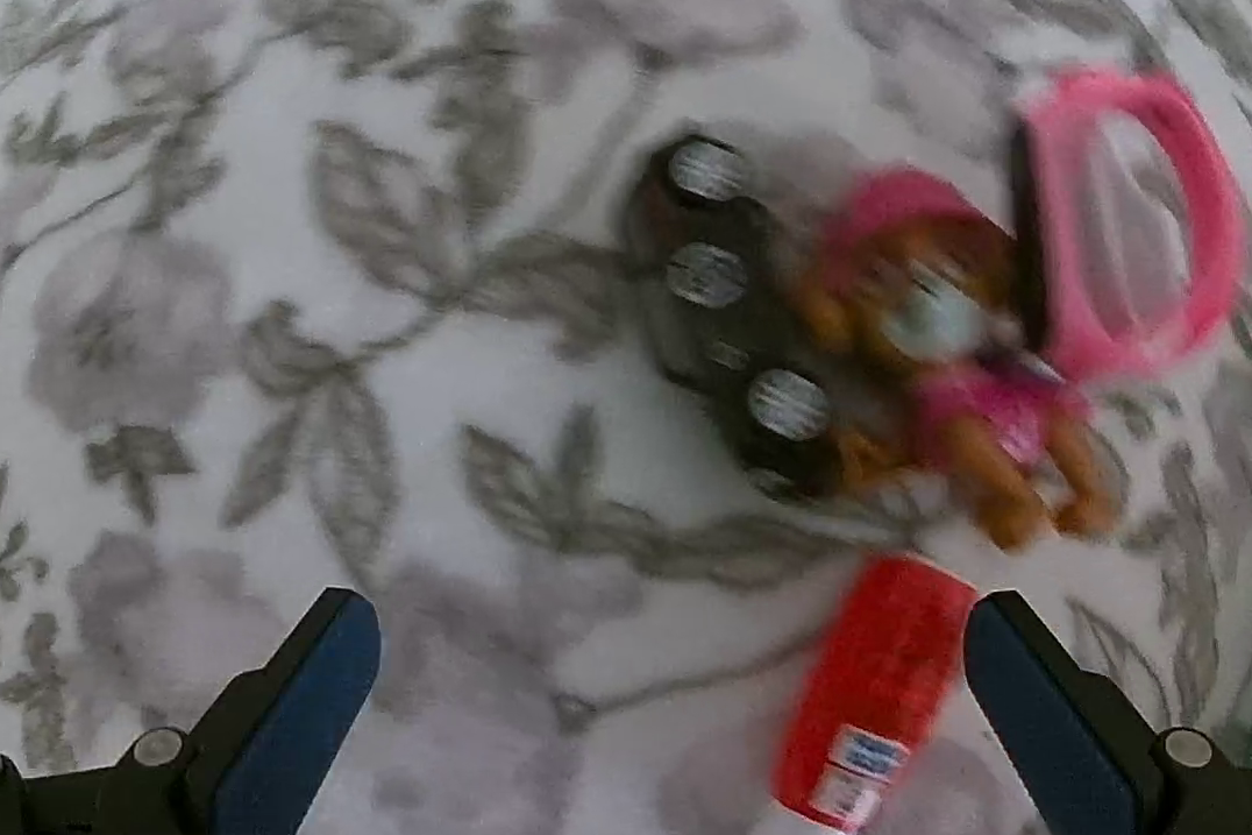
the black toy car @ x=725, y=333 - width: 2.6 cm
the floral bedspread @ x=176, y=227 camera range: 14.8 cm
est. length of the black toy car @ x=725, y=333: 6.7 cm
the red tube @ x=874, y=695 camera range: 11.7 cm
